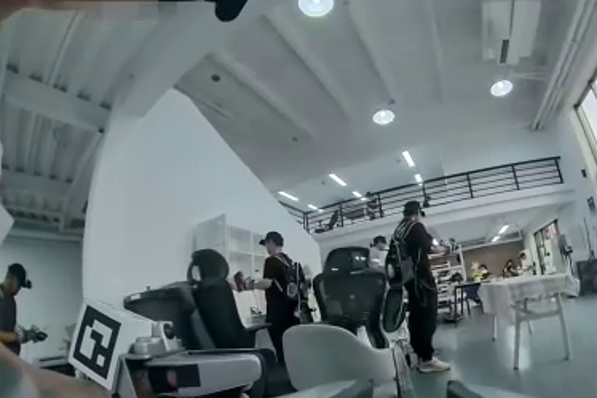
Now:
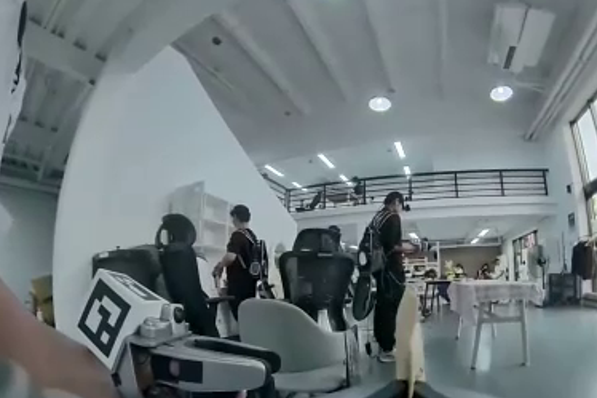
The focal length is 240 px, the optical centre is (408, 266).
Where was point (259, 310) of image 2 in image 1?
[304, 336]
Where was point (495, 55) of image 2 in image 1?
[489, 51]
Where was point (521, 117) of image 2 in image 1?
[524, 108]
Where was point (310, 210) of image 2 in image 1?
[329, 230]
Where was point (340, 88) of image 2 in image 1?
[342, 107]
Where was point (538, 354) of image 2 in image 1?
[577, 345]
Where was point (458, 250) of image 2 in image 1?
[481, 250]
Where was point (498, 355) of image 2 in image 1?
[538, 352]
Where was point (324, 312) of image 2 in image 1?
[363, 329]
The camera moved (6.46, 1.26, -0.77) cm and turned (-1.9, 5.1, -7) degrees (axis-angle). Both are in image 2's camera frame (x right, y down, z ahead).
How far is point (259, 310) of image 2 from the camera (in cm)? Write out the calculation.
Same point in image 1: (304, 336)
Lens distortion: too large to triangulate
Depth by eye: about 71.3 cm
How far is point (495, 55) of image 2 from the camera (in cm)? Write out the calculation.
Same point in image 1: (489, 51)
Lens distortion: too large to triangulate
Depth by eye: about 363.8 cm
